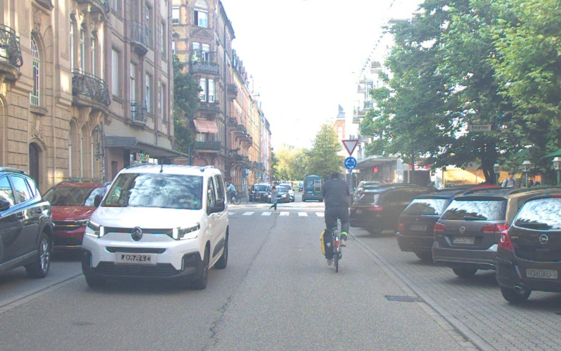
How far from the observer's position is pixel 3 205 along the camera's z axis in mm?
9920

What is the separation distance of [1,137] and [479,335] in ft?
52.1

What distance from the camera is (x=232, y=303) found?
972cm

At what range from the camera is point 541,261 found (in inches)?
355

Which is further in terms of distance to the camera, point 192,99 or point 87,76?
point 192,99

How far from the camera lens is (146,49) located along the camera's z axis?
3614cm

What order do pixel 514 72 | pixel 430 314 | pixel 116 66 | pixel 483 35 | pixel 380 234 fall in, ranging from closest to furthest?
pixel 430 314, pixel 514 72, pixel 380 234, pixel 483 35, pixel 116 66

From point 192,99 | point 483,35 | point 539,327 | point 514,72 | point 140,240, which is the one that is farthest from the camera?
point 192,99

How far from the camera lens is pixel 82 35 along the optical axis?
92.4 ft

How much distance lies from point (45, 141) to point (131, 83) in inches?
440

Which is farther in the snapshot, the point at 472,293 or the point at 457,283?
the point at 457,283

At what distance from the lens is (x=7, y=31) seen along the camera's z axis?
62.3 ft

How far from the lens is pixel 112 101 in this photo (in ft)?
101

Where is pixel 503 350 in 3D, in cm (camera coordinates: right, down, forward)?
(217, 162, 701)

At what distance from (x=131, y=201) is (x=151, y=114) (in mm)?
27444

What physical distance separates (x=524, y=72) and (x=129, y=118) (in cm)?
1889

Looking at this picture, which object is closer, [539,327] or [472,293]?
[539,327]

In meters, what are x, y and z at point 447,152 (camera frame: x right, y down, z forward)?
(7.50, -0.99, 32.73)

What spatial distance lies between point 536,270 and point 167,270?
499cm

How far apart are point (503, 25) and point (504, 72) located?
1.75 meters

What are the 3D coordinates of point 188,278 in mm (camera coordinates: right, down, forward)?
(-1308, 1395, 10486)

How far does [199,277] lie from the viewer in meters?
10.6

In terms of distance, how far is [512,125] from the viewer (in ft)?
89.0
